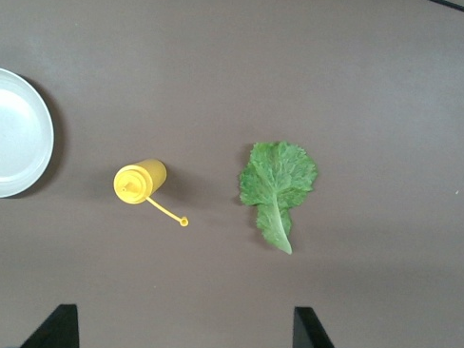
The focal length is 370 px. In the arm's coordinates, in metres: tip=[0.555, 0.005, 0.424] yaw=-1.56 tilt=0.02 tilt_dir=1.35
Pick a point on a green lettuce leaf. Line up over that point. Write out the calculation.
Green lettuce leaf: pixel (278, 181)
Going straight down, the gripper lands at: (210, 189)
Gap right in the image ≈ 0.105 m
Gap up in the image ≈ 0.014 m
Image right, in the arm's axes = (cos(yaw), sin(yaw)) = (cos(-1.56), sin(-1.56)) = (0.011, -1.000)
Image up, in the arm's axes = (-sin(yaw), cos(yaw)) = (1.000, 0.011)
Move = gap right × image right + gap up × image up = 0.105 × (0.011, -1.000) + 0.014 × (1.000, 0.011) = (0.015, -0.105) m
Goal = tip + move = (0.555, 0.005) + (0.015, -0.105) = (0.570, -0.100) m
Distance to move = √(0.015² + (-0.105)²) = 0.106 m
Already lined up (within 0.02 m)? 0.106 ≥ 0.02, so no
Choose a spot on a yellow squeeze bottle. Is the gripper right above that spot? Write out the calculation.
Yellow squeeze bottle: pixel (140, 183)
Going straight down, the gripper lands at: (210, 189)
Gap right in the image ≈ -0.079 m
Gap up in the image ≈ 0.028 m
Image right, in the arm's axes = (cos(yaw), sin(yaw)) = (cos(-1.56), sin(-1.56)) = (0.011, -1.000)
Image up, in the arm's axes = (-sin(yaw), cos(yaw)) = (1.000, 0.011)
Move = gap right × image right + gap up × image up = -0.079 × (0.011, -1.000) + 0.028 × (1.000, 0.011) = (0.027, 0.079) m
Goal = tip + move = (0.555, 0.005) + (0.027, 0.079) = (0.582, 0.084) m
Distance to move = √(0.027² + 0.079²) = 0.083 m
Lined up (within 0.02 m)? 0.083 ≥ 0.02, so no
